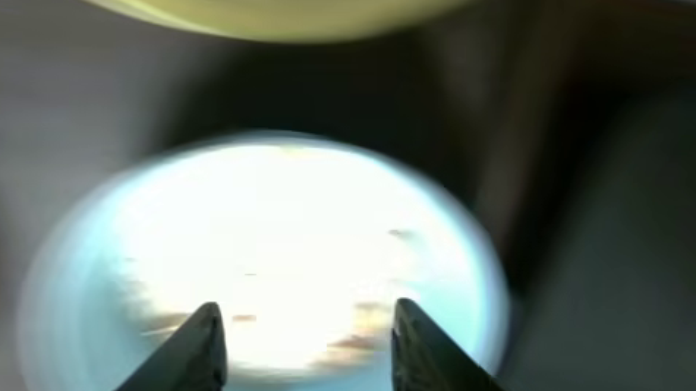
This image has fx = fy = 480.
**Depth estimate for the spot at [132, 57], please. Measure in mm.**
Maybe 134 mm.

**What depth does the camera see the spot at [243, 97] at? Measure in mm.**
About 145 mm from the camera.

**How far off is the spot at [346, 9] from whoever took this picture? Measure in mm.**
That's 132 mm.

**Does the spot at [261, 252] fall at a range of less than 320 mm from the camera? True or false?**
true

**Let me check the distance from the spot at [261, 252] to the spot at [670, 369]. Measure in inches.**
Looks like 7.3 in.

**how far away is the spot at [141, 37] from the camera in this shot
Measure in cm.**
Depth: 13.2 cm.

